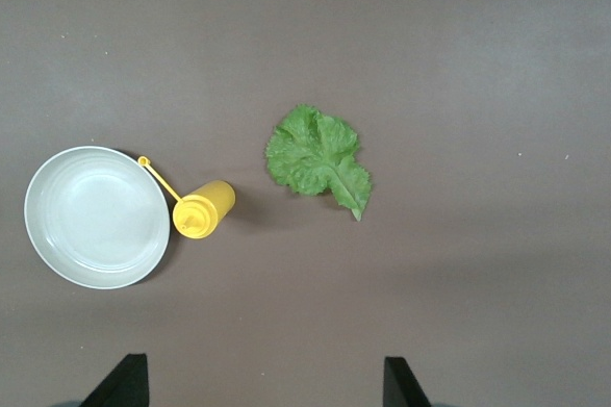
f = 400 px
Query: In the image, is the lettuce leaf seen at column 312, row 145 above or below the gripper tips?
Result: In the image, the lettuce leaf seen at column 312, row 145 is above the gripper tips.
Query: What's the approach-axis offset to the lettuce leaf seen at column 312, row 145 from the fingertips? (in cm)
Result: About 38.4 cm along the axis.
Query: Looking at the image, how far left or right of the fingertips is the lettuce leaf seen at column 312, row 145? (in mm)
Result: Roughly 36 mm to the right.
